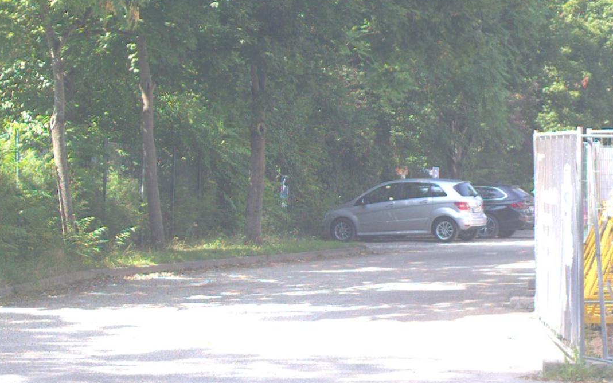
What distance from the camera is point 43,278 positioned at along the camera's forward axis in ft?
83.7

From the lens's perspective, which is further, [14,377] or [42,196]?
[42,196]

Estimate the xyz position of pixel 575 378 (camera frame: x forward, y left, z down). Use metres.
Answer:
(15.58, -2.13, 1.47)

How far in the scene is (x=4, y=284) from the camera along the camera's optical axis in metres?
23.8

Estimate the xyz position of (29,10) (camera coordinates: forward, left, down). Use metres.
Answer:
(25.71, 3.63, -2.35)

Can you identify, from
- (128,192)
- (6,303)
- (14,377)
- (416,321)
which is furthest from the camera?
(128,192)

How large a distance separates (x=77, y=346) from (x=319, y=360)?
253cm

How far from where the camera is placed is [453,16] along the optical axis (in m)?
36.1

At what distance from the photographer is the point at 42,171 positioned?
30.1 metres

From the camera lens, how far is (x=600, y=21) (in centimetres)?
7066

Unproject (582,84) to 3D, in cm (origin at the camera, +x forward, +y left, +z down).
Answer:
(6928, -969, -372)

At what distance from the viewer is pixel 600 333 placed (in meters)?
18.9

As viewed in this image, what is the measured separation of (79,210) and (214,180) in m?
14.2

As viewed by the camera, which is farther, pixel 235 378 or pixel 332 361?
pixel 332 361

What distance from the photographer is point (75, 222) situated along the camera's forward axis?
2817 cm

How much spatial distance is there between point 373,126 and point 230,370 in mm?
36872

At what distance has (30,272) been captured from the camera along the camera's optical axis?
981 inches

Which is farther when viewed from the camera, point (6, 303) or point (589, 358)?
point (6, 303)

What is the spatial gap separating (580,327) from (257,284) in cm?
1073

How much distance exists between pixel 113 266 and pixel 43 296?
4.40m

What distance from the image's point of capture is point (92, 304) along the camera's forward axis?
23.5m

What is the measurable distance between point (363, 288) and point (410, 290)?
0.68m

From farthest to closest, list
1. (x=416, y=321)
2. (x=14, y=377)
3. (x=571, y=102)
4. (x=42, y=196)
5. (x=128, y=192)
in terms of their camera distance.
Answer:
(x=571, y=102) → (x=128, y=192) → (x=42, y=196) → (x=416, y=321) → (x=14, y=377)
